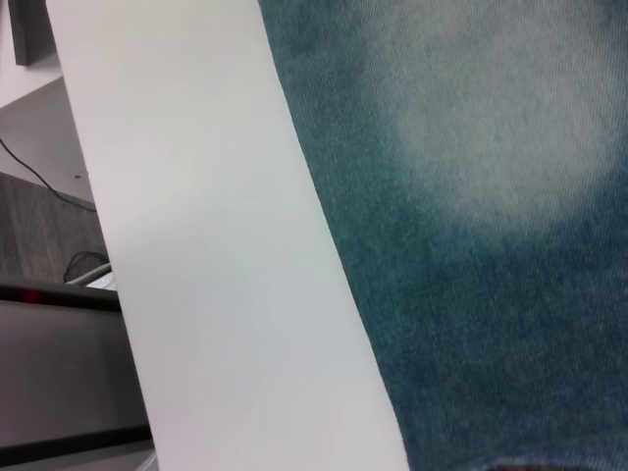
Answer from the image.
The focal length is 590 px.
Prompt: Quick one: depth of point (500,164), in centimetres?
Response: ~22.3 centimetres

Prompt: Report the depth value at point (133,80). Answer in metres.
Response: ~0.303 metres

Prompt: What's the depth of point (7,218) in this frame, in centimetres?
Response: ~134.9 centimetres

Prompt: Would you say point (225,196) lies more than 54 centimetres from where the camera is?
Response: no

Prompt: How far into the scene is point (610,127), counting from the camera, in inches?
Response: ~8.3 inches

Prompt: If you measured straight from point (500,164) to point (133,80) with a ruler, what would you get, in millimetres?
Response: ~188 millimetres

